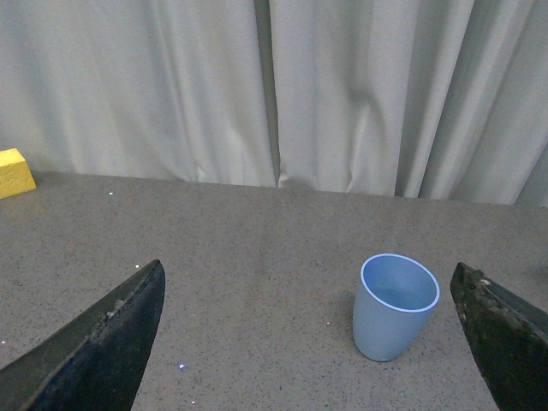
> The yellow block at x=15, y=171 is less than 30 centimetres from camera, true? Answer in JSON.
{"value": false}
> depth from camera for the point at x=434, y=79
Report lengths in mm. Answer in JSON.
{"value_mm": 569}
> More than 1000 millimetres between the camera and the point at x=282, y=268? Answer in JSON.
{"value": false}
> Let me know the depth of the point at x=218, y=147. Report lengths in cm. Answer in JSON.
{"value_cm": 64.1}
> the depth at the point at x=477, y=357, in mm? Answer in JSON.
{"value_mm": 87}
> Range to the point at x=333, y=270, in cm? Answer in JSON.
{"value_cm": 50.2}
